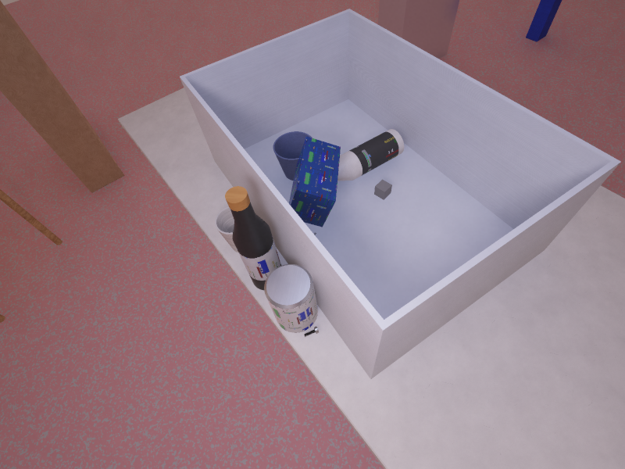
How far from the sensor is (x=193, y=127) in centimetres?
93.3

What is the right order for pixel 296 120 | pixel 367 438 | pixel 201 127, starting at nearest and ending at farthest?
pixel 367 438 → pixel 201 127 → pixel 296 120

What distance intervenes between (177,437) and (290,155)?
98.0cm

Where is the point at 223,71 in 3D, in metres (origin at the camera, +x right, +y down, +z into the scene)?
(-0.177, -0.325, 0.702)

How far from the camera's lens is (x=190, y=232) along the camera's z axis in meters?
1.612

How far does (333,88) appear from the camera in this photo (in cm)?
88.9

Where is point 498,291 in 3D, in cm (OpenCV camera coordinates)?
(32.0, 9.8, 60.6)

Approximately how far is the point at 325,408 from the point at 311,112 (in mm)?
919

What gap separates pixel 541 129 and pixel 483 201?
0.199 meters

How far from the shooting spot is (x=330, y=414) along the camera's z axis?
3.744 feet

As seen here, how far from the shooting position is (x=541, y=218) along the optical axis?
1.396ft

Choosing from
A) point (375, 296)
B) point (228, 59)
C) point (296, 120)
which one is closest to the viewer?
point (375, 296)

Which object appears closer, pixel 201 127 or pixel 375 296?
pixel 375 296

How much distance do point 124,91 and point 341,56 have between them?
2050 mm

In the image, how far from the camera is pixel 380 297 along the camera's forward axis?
614mm

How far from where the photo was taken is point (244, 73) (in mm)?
730

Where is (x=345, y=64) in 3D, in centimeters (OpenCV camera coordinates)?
(8.1, -41.5, 85.9)

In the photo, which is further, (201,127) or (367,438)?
(201,127)

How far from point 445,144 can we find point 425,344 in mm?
398

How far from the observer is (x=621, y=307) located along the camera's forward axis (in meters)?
0.574

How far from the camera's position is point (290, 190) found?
77.3cm

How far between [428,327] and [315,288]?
0.586ft
